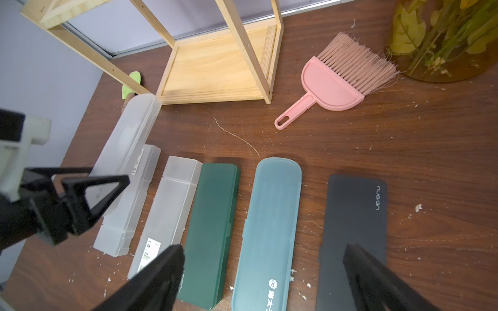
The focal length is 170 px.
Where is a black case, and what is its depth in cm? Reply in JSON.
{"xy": [355, 224], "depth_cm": 21.7}
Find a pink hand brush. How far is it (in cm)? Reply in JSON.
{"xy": [348, 71], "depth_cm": 30.2}
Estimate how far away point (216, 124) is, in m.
0.379
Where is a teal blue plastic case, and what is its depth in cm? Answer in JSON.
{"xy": [268, 234], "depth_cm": 25.5}
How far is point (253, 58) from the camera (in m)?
0.259
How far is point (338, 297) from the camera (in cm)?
20.0
